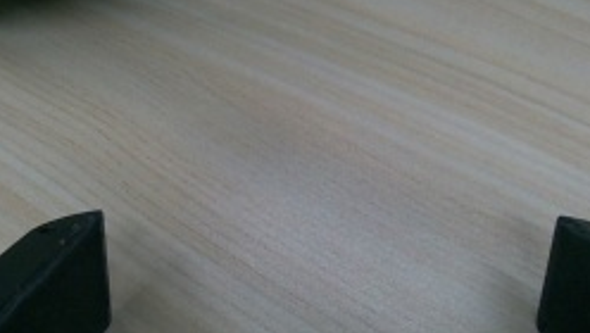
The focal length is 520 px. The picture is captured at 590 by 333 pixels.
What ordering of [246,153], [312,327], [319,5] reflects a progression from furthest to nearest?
[319,5] > [246,153] > [312,327]

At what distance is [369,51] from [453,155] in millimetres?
36

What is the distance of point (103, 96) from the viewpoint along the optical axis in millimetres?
129

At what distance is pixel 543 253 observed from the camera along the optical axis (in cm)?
11.2

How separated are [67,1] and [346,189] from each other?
0.315ft

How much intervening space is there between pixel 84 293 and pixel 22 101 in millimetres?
73

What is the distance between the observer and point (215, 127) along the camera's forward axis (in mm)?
125

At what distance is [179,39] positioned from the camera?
139 millimetres

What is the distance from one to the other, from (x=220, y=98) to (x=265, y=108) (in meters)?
0.01

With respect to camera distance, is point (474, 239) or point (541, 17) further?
point (541, 17)

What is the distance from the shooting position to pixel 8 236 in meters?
0.11

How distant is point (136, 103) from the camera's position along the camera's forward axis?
0.13 metres

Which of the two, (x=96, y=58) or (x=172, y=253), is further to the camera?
(x=96, y=58)

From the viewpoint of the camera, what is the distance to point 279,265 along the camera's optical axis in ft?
0.35

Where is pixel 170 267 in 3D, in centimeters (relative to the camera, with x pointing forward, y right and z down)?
(10.7, -2.6, 2.1)

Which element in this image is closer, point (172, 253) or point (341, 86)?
point (172, 253)

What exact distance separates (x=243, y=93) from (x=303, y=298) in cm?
5.4

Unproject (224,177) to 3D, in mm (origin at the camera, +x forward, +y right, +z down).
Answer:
(118, -16, 3)

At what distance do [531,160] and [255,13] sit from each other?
0.266 ft

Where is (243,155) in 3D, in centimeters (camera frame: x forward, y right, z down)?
(12.1, -1.2, -0.2)

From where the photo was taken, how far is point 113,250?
108 mm

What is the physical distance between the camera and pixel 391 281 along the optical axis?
0.351ft

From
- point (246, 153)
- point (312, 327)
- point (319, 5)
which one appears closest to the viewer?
point (312, 327)
